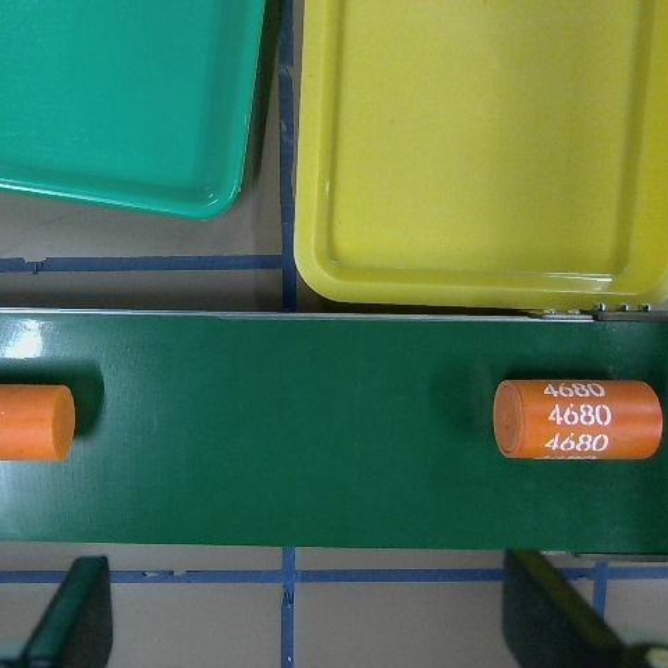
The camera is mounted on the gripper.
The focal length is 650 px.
Would the orange cylinder at (544, 418) go between two walls 0.07 metres apart?
Answer:
Yes
In this picture, how far from the camera is the orange cylinder at (544, 418), in meters? Leave out the unit.
Answer:
0.371
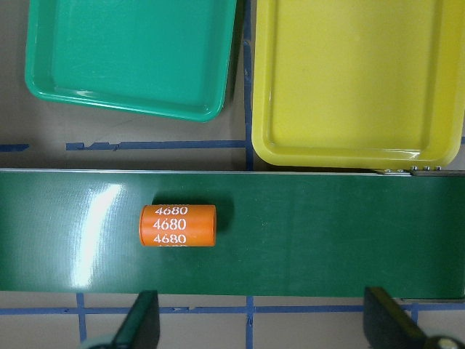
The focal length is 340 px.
In this picture, how far from the camera is the orange cylinder, in meters? Leave out the unit.
Answer:
0.365
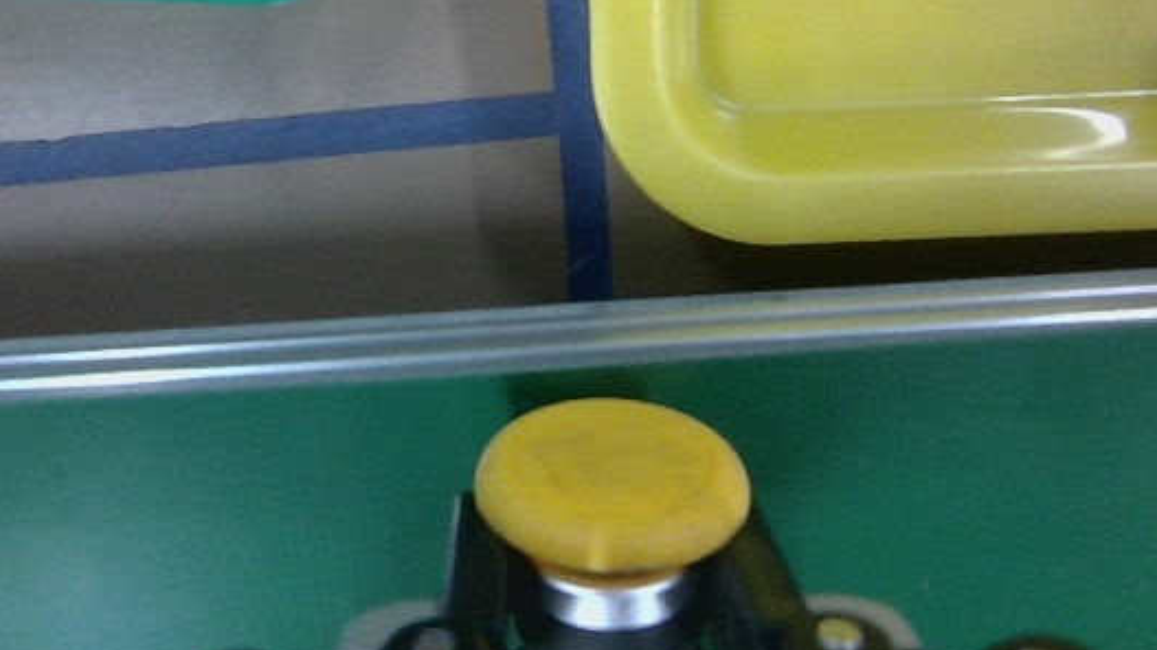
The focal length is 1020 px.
In this picture, how far from the camera is the yellow button, in meters? Leave out the unit.
Answer:
0.144
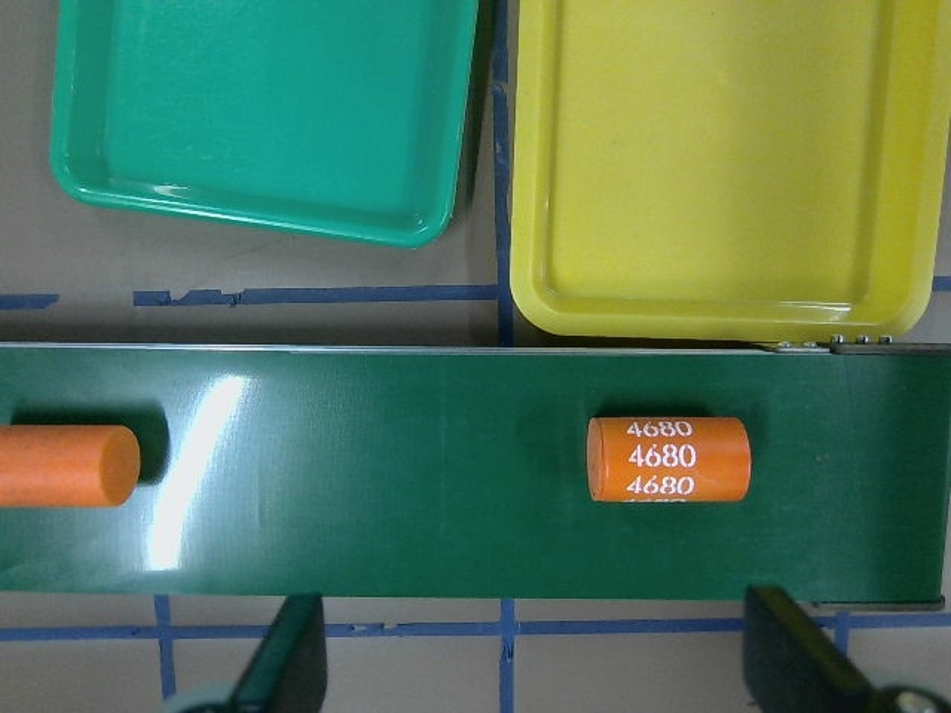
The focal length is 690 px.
In this picture, how far from the camera is the orange cylinder at (661, 459), in meters? Leave out the unit.
Answer:
0.372
